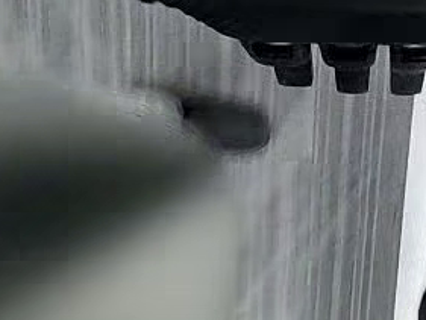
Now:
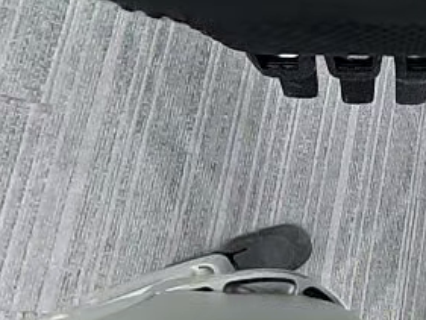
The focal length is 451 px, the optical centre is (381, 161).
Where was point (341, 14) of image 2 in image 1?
on the gripper
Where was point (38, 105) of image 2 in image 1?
out of view
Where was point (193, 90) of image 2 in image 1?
out of view
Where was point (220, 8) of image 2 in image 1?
on the gripper
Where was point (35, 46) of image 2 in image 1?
out of view
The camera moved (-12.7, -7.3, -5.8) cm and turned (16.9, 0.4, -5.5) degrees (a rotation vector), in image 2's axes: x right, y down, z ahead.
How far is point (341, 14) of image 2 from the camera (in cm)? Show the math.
Match in image 1: it moves with the camera, so can't triangulate
Depth ≈ 6.8 cm
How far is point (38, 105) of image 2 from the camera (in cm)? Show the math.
Match in image 1: out of view, so can't triangulate
Depth ≈ 55.2 cm
